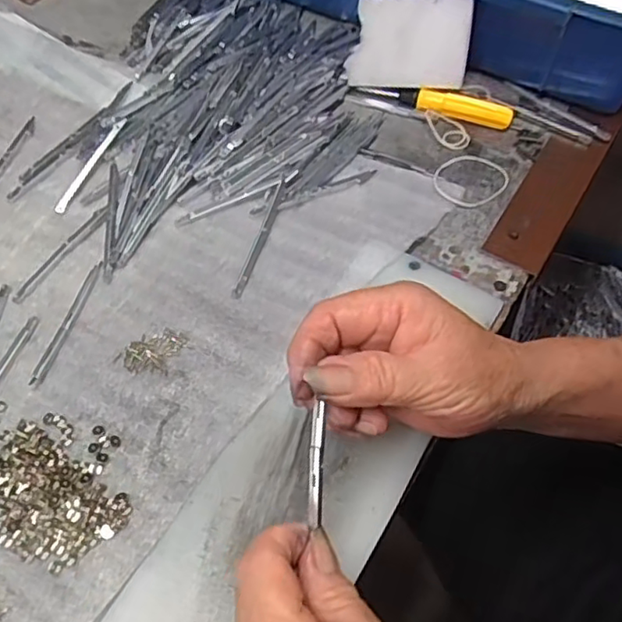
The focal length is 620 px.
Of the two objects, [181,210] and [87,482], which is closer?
[87,482]

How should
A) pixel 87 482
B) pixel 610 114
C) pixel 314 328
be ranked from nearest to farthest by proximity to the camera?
pixel 314 328 < pixel 87 482 < pixel 610 114

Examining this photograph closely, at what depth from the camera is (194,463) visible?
1.085 ft

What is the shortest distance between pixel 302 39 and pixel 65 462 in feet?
1.240

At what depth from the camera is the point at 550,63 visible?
0.465 m

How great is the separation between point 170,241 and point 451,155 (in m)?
0.209

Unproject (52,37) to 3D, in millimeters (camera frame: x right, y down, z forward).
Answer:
(-217, -224, 516)

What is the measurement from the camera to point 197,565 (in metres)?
0.296

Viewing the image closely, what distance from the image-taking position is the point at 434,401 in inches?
10.03

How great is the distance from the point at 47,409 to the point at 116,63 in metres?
0.302

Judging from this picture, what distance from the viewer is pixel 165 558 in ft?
0.975

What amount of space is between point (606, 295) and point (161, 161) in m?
0.873

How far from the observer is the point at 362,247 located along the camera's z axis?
0.402 metres

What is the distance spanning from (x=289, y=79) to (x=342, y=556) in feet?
1.117

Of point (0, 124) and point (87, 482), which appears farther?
point (0, 124)

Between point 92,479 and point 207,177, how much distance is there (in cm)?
21.6

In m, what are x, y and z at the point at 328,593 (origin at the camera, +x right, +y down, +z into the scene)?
(0.006, 0.112, 0.238)

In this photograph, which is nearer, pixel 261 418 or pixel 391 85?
pixel 261 418

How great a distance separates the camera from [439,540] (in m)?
0.438

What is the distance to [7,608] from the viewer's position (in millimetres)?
289

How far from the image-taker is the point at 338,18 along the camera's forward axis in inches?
20.70

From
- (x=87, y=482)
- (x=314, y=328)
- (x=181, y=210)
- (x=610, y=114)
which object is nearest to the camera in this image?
(x=314, y=328)

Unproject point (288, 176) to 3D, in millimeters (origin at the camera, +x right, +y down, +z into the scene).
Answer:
(-18, -90, 433)
